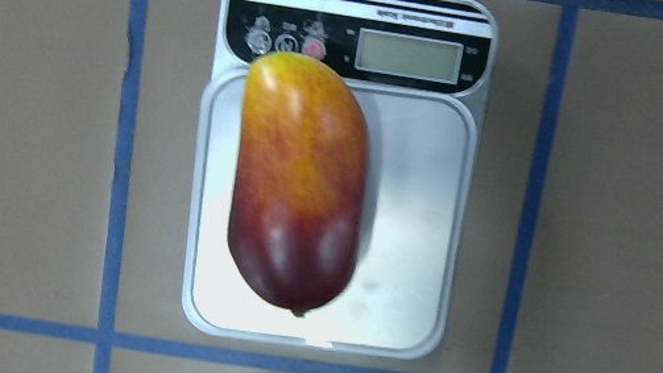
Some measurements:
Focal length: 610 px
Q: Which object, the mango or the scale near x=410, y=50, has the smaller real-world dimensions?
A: the mango
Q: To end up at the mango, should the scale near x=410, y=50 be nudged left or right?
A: left
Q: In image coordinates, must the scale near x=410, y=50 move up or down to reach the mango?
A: down
